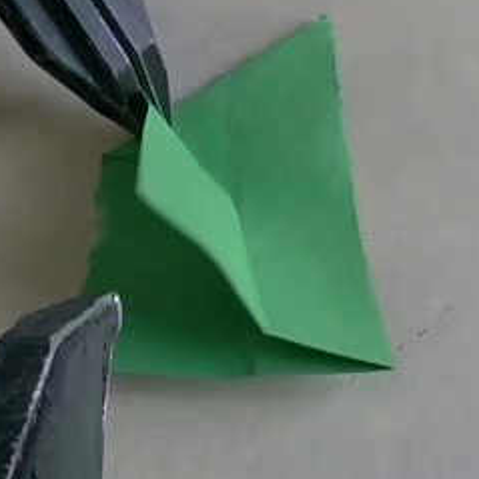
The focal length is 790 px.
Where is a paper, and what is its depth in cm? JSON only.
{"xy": [229, 251], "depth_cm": 18.3}
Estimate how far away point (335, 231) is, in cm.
20.5
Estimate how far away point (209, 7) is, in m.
0.246
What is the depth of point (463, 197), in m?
0.212
